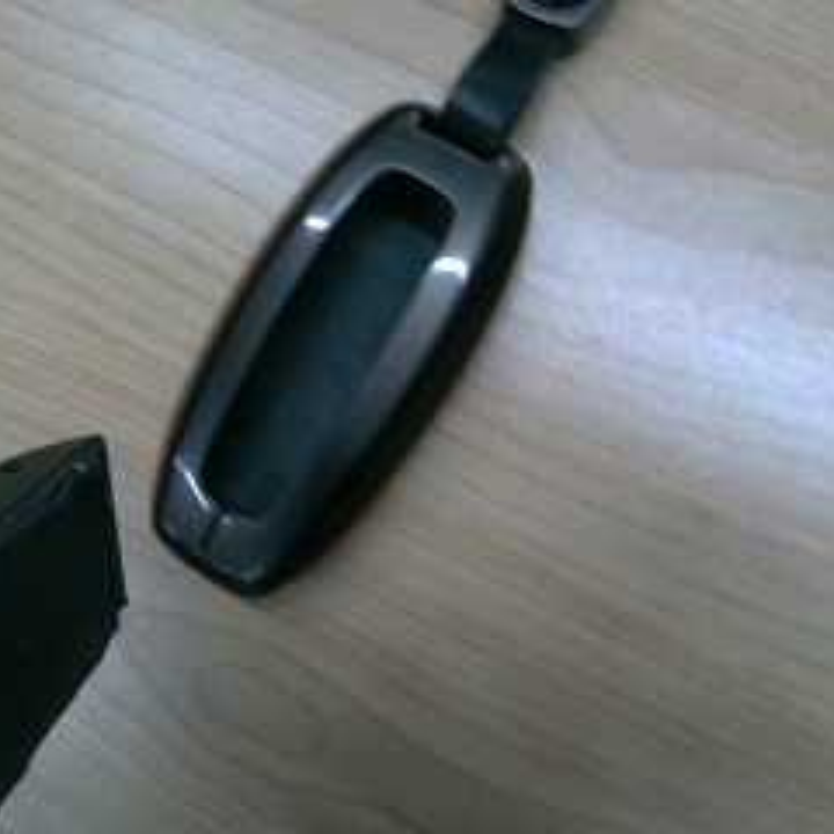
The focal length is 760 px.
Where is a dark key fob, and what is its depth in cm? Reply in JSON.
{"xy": [356, 338], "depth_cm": 12.9}
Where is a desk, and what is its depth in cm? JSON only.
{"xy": [811, 262], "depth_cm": 13.3}
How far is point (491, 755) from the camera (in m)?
0.13
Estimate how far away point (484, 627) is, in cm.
13.5
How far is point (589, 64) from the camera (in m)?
0.14
